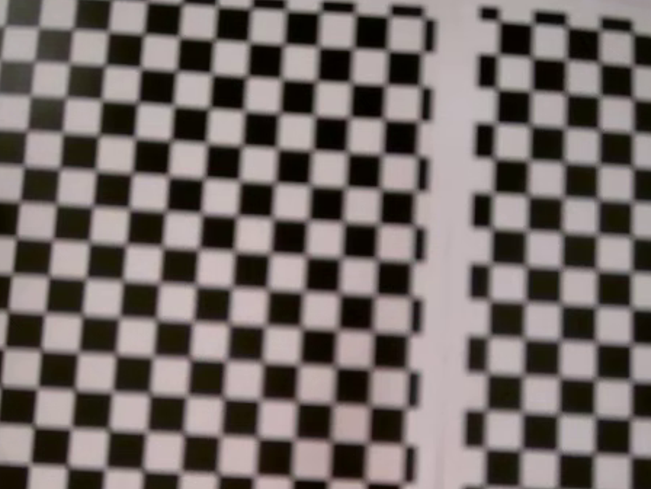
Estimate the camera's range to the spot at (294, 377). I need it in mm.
The z-distance from the camera to the spot at (294, 377) is 94 mm.

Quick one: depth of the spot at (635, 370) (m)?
The spot at (635, 370) sits 0.093 m from the camera.

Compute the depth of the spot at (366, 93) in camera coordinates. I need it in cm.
The distance from the camera to the spot at (366, 93) is 10.2 cm.

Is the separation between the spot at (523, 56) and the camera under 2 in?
No

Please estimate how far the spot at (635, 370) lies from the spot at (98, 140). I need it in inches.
Between the spot at (635, 370) and the spot at (98, 140), the distance is 4.4 in.

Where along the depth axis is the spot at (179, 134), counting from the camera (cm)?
The range from the camera to the spot at (179, 134) is 10.1 cm.

